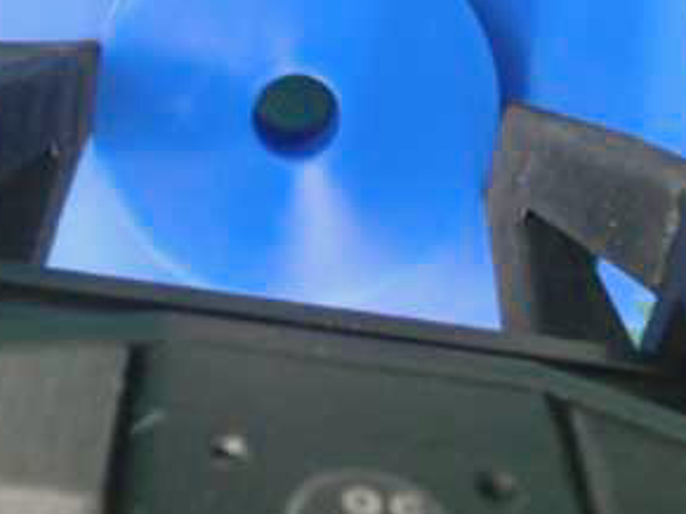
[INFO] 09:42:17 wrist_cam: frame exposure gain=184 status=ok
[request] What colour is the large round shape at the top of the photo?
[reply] Bright blue
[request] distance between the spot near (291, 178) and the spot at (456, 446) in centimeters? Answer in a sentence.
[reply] I get 9.1 centimetres.
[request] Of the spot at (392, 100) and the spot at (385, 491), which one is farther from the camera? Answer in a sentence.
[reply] The spot at (392, 100) lies farther out.
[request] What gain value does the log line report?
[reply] The log line reports a gain of 184.
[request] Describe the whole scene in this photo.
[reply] A large, blue, disc-like shape with a dark round spot in its middle fills the upper part of the view, with a pale streak of light below the spot. Dark angular parts, apparently gripper fingers, stand to its left and right. A dark body with a partly visible round marking runs along the bottom, and the picture is rather blurry.
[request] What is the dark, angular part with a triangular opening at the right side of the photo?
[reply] It looks like one of the gripper's fingers.
